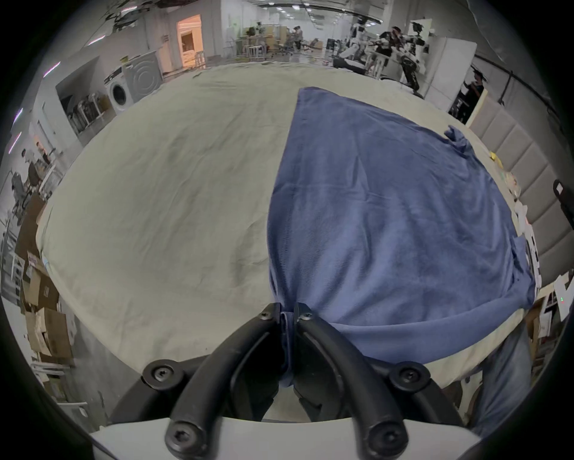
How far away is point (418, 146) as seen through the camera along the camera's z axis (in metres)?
0.232

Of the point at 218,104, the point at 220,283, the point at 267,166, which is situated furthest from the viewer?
the point at 218,104

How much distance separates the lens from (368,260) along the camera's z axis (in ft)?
0.435

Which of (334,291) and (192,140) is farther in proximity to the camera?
(192,140)

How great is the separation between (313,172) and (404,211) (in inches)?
4.33

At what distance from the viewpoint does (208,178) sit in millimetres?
163

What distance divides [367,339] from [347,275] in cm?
5.9

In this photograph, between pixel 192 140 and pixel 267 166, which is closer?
pixel 267 166

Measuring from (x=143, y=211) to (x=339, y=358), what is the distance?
211 millimetres

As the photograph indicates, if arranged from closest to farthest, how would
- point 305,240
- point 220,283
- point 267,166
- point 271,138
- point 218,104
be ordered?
point 220,283 → point 305,240 → point 267,166 → point 271,138 → point 218,104

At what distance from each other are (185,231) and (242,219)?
0.177ft

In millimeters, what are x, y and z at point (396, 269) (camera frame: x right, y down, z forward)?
(99, 35, 131)

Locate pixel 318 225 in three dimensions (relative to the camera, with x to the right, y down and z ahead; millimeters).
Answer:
(27, -5, 143)

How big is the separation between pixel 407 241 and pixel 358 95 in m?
0.423

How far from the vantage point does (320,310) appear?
0.378 feet

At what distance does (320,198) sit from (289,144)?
0.292ft

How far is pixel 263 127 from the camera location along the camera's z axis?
0.697ft

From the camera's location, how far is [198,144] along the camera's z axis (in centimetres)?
19.4

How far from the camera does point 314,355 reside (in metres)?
0.064

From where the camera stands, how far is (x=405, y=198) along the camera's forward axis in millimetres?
166

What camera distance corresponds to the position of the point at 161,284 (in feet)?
0.363

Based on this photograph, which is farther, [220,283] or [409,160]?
[409,160]

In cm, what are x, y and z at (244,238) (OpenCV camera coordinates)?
(-3.4, 0.6, 13.3)
